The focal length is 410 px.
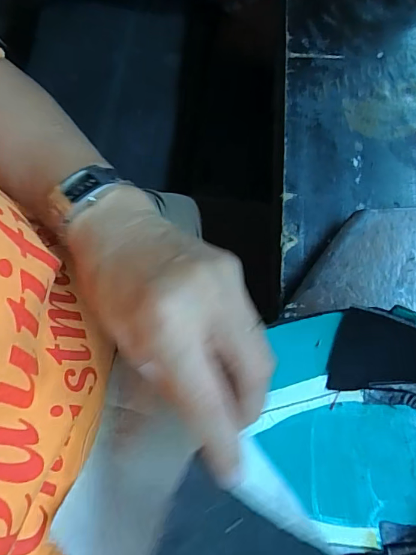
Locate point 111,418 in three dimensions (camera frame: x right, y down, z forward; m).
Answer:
(-0.060, 0.087, 0.287)

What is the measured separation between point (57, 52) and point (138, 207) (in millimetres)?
535

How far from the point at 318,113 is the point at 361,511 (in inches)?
11.17

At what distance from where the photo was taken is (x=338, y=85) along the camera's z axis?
0.33 metres

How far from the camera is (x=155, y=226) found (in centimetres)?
22.5

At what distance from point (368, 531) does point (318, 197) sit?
22.0cm

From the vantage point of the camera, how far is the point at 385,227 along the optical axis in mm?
287

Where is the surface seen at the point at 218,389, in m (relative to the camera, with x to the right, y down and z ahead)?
(0.006, 0.046, 0.185)

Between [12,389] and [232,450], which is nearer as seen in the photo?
[232,450]

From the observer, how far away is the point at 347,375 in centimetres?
26.6

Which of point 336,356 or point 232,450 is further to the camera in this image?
point 336,356

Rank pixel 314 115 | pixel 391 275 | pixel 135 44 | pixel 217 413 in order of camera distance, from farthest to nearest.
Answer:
1. pixel 135 44
2. pixel 314 115
3. pixel 391 275
4. pixel 217 413

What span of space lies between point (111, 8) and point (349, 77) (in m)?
0.47

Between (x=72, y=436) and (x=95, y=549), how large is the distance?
5.6cm

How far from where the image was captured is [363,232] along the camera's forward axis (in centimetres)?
28.8

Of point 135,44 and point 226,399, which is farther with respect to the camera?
point 135,44

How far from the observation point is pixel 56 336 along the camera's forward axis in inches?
10.21

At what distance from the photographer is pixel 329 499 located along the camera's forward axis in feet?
0.89

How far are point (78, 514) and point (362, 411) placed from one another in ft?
0.57

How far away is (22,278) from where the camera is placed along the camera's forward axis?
0.22m

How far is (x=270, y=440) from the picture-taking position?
275mm

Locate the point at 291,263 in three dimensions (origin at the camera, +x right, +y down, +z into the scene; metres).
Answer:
(0.065, -0.013, 0.312)

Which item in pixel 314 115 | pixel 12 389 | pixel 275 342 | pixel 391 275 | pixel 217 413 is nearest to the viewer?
pixel 217 413
